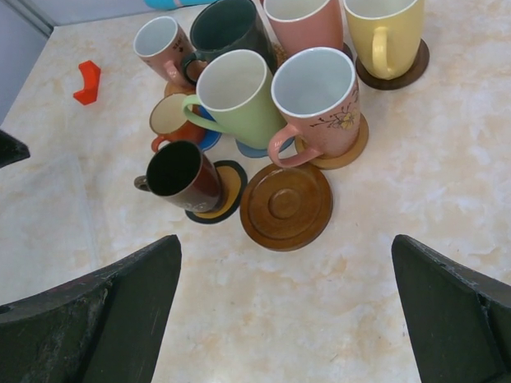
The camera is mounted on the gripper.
Suppose another picture is butted against this photo's right edge. Is the yellow cup nearer that shared border than the opposite edge?
Answer: yes
If the gripper was sweeping rightward in the camera view to line up with the yellow cup and stopped now, which describes its error, stopped short or overshot?
Answer: stopped short
